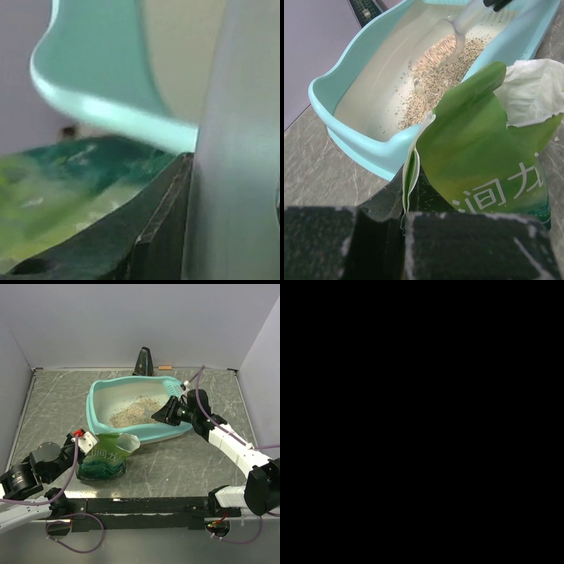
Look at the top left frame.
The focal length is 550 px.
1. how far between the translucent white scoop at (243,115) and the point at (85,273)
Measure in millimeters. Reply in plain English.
A straight line from the translucent white scoop at (243,115) to the point at (85,273) would be 73 millimeters long.
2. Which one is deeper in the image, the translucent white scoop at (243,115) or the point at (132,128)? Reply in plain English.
Ranking the point at (132,128) and the translucent white scoop at (243,115) by depth, the farther comes out as the point at (132,128).
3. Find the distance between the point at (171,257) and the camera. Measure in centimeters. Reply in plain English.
Measured from the camera, the point at (171,257) is 10.3 centimeters away.
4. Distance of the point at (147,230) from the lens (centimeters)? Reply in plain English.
The camera sees the point at (147,230) at a depth of 9.5 centimeters.
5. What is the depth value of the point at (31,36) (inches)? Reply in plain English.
In this image, the depth of the point at (31,36) is roughly 31.0 inches.
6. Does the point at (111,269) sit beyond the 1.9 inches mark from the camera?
Yes
